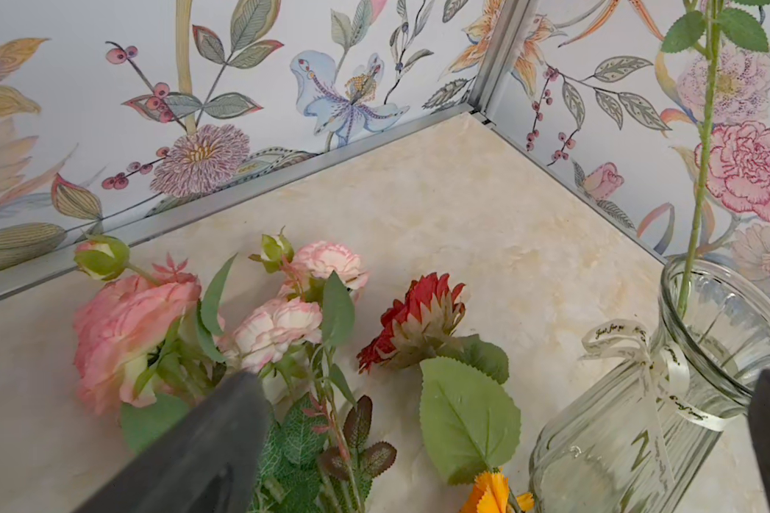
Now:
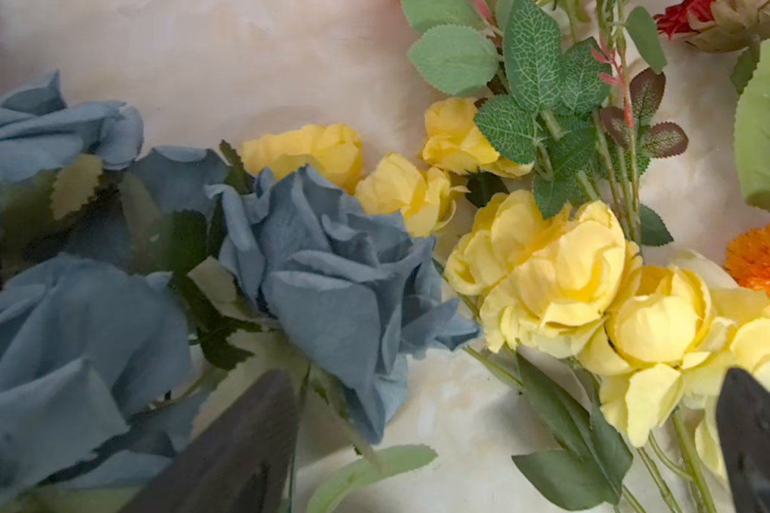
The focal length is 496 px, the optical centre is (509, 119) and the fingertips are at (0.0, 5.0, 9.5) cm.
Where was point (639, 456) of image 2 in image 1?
out of view
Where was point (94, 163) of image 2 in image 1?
out of view
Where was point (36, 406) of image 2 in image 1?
out of view
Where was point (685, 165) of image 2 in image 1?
[402, 471]
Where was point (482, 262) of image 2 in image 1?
out of view
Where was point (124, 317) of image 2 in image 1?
out of view
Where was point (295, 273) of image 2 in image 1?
out of view
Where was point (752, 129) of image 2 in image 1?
[436, 424]
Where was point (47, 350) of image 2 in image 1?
out of view
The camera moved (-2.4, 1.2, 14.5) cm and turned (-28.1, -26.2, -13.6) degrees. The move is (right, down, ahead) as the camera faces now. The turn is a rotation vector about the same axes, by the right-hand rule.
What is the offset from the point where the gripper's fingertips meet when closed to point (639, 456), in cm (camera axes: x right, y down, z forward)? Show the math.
Same point in image 1: out of view, so can't triangulate
Depth ≈ 21.2 cm
Right of the camera ≈ 5.6 cm
Down from the camera ≈ 13.5 cm
Offset = (right, down, depth) - fingertips = (5.6, 13.5, 21.2) - (0.0, 5.0, 9.5) = (5.6, 8.5, 11.7) cm
Between the fingers? no
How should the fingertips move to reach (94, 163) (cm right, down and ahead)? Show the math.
Same point in image 1: out of view, so can't triangulate
Depth ≈ 15.9 cm
Right of the camera = (x - centre x) · depth / focal length = (94 - 509) · 15.9 / 496 = -13.3 cm
Down from the camera = (y - centre y) · depth / focal length = (163 - 119) · 15.9 / 496 = 1.4 cm
Offset = (right, down, depth) - fingertips = (-13.3, 1.4, 15.9) - (0.0, 5.0, 9.5) = (-13.3, -3.6, 6.4) cm
Between the fingers? no
